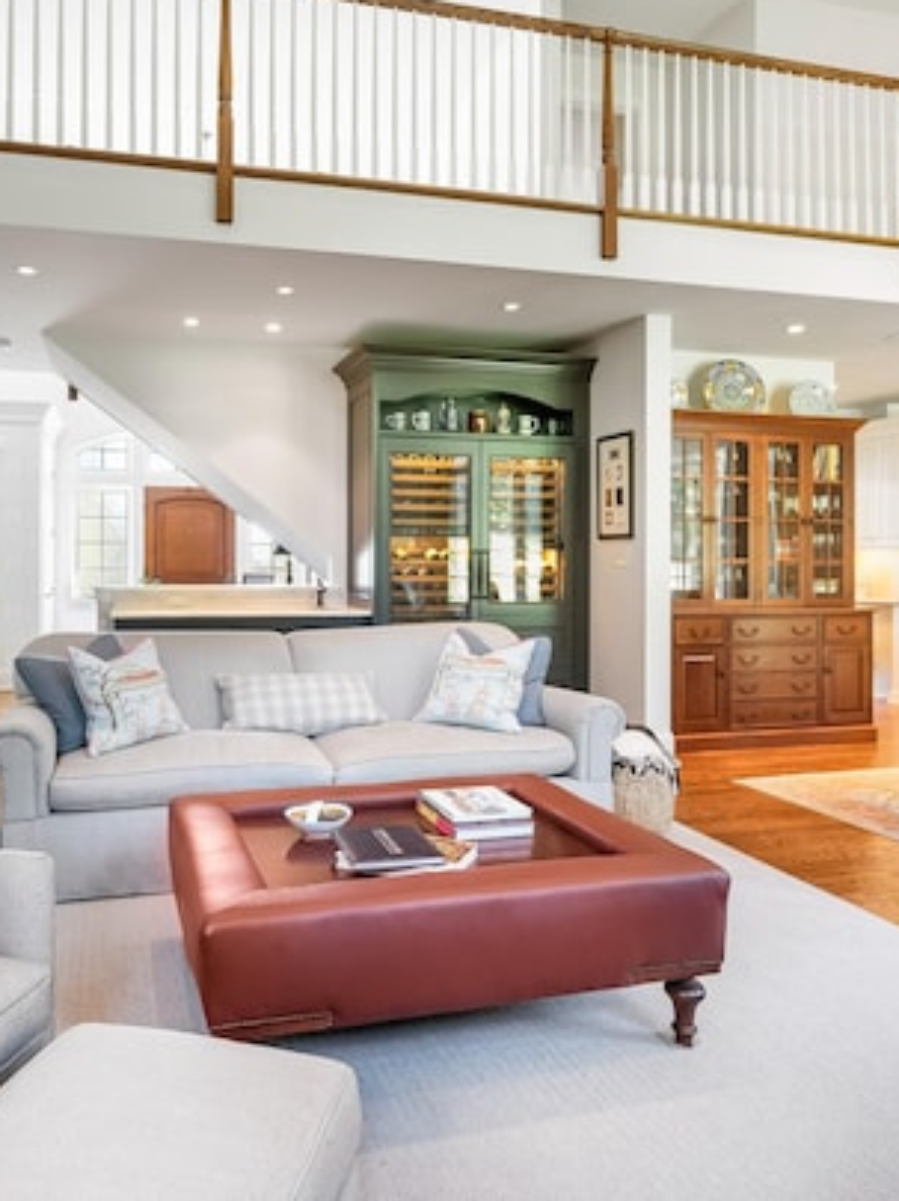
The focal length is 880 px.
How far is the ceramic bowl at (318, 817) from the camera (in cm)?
232.6
